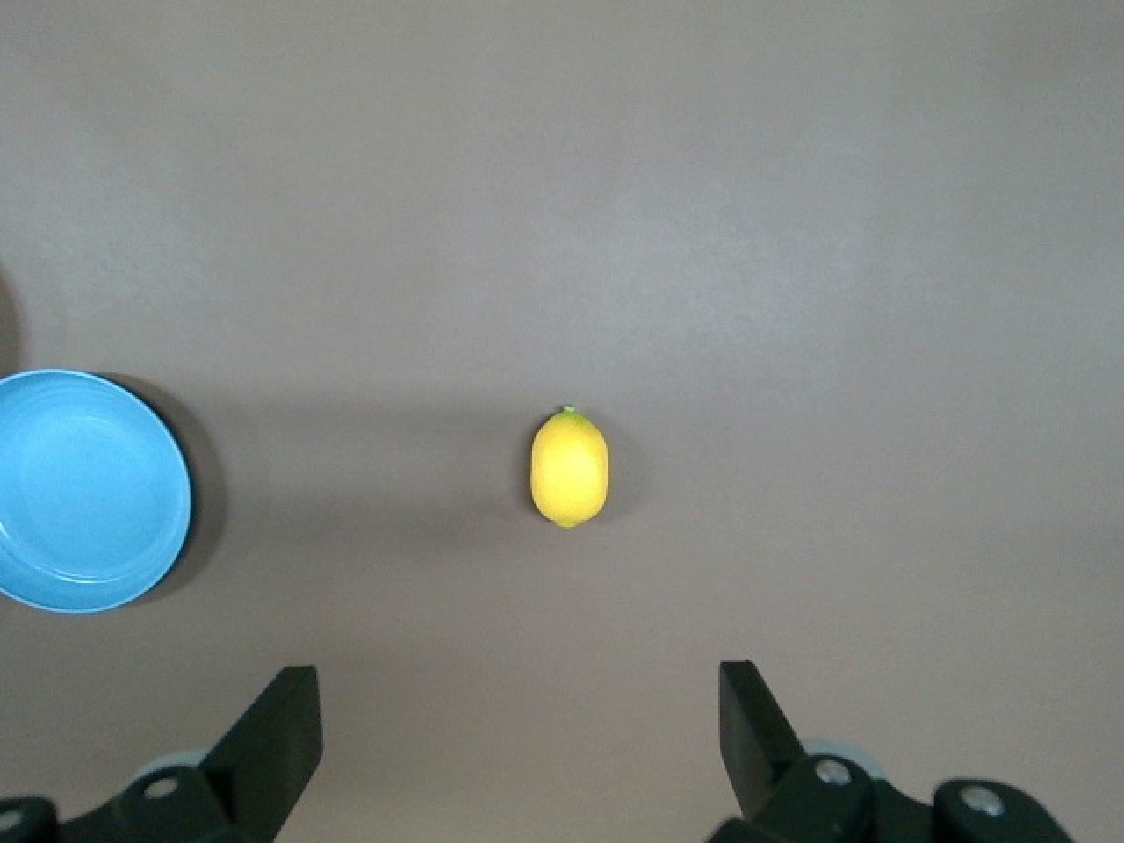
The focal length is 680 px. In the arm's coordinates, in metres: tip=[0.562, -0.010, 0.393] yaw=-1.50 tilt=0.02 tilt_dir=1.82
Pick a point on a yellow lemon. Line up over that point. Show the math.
Yellow lemon: at (569, 466)
Spot straight below the gripper: (554, 450)
Offset right in the image: about 0.011 m
Offset up in the image: about -0.011 m
Image right, in the arm's axes = (cos(yaw), sin(yaw)) = (cos(-1.50), sin(-1.50)) = (0.071, -0.997)
Image up, in the arm's axes = (-sin(yaw), cos(yaw)) = (0.997, 0.071)
Move = offset right * image right + offset up * image up = 0.011 * (0.071, -0.997) + (-0.011) * (0.997, 0.071) = (-0.010, -0.012) m
Target = tip + move = (0.562, -0.010) + (-0.010, -0.012) = (0.552, -0.022) m
Length of the move = sqrt((-0.010)^2 + (-0.012)^2) = 0.016 m
Lined up to begin with (within 0.02 m)? 0.016 < 0.02, so yes
